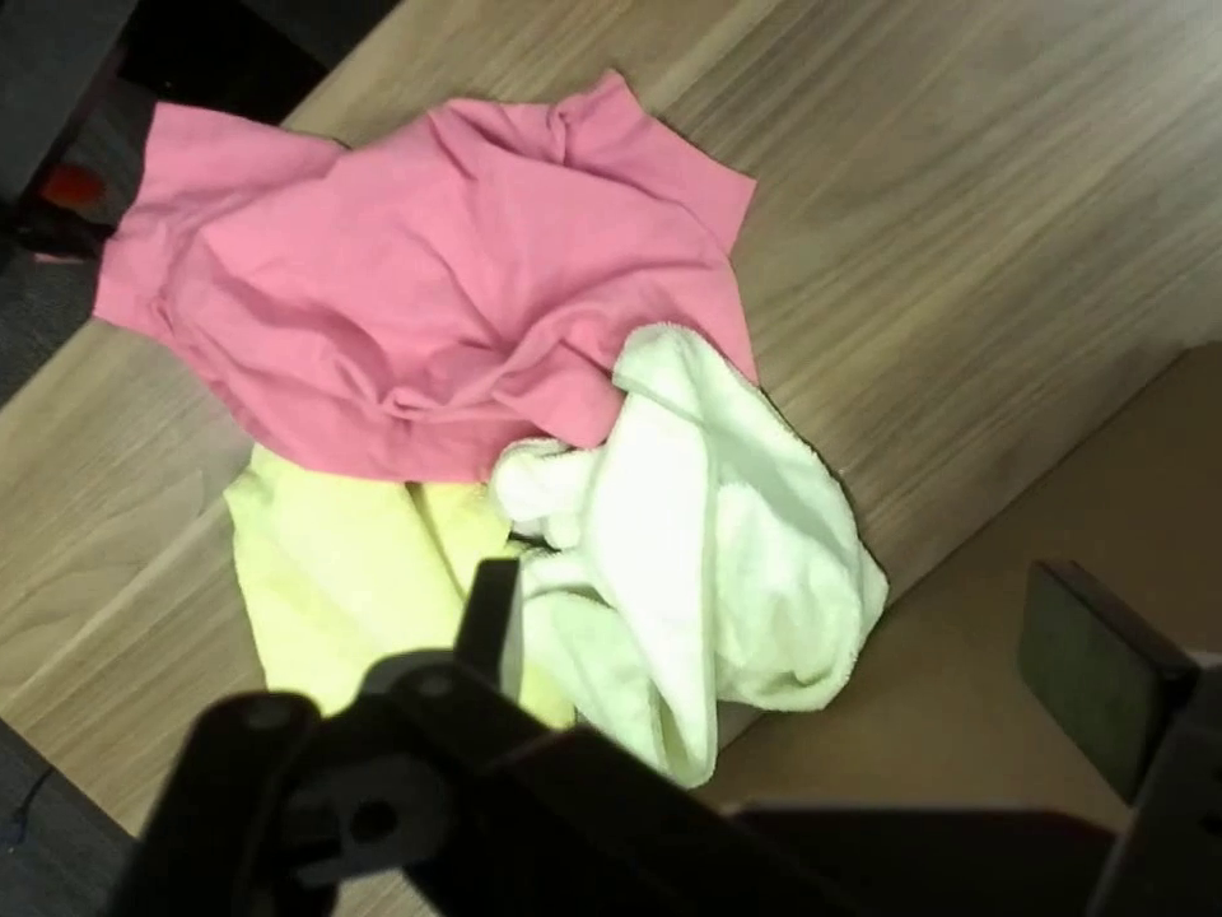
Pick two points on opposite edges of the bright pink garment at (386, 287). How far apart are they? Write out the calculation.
Physical span ≈ 31.0 cm
Endpoints: (95, 308), (729, 264)
Apparent span = √((729 - 95)² + (308 - 264)²) = 636 px
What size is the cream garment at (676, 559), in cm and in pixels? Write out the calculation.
Physical span ≈ 17.3 cm
Endpoints: (576, 450), (812, 708)
Apparent span = √((812 - 576)² + (708 - 450)²) = 350 px
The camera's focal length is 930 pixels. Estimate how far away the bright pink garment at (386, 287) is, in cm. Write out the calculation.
Depth = focal length × physical span / apparent span = 930 × 31.0 / 636 = 45.3 cm
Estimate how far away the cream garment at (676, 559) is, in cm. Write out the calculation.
Depth = focal length × physical span / apparent span = 930 × 17.3 / 350 = 46.0 cm
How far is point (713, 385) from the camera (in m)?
0.443
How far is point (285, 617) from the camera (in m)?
0.485
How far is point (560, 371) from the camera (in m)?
0.428
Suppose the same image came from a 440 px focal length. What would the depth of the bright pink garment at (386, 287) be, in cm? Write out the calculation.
Depth = focal length × physical span / apparent span = 440 × 31.0 / 636 = 21.4 cm
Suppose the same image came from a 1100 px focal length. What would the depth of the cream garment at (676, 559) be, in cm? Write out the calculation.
Depth = focal length × physical span / apparent span = 1100 × 17.3 / 350 = 54.4 cm
